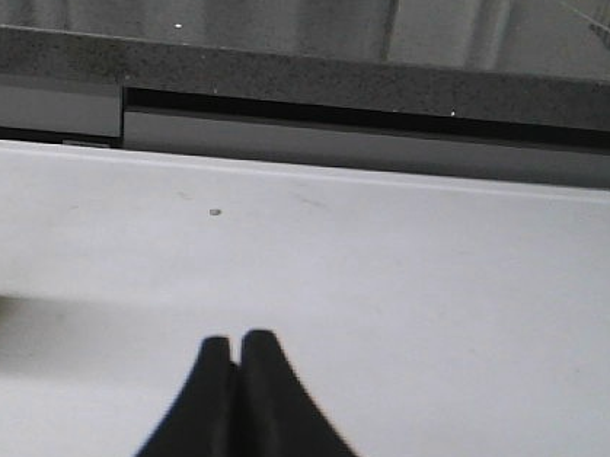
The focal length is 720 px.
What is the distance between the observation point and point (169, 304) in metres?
0.41

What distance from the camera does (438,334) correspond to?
16.65 inches

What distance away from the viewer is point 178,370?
1.200 ft

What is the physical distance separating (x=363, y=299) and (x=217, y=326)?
0.310ft

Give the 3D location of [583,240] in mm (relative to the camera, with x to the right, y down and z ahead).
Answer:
(199, 8, 544)

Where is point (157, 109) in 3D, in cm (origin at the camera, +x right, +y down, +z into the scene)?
(-12.2, -9.8, 58.2)

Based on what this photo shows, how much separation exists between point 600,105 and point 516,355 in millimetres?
255

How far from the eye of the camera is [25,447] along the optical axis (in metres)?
0.31

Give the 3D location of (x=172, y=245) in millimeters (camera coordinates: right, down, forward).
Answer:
(-87, 11, 465)

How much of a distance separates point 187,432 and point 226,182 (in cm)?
47.3

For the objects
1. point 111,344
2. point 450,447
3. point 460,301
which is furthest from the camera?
point 460,301

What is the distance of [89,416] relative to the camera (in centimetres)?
32.9

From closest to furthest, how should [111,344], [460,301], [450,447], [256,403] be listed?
[256,403]
[450,447]
[111,344]
[460,301]

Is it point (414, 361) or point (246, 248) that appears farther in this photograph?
point (246, 248)

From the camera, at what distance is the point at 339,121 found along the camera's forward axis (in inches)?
23.81

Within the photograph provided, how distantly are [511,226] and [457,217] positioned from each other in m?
0.04

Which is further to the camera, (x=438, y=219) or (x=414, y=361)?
(x=438, y=219)

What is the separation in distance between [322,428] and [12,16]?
0.54m

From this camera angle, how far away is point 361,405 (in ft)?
1.19

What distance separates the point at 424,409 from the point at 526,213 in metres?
0.25

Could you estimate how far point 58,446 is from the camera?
12.29 inches

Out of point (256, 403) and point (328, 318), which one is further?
point (328, 318)

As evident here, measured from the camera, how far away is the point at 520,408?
379 mm
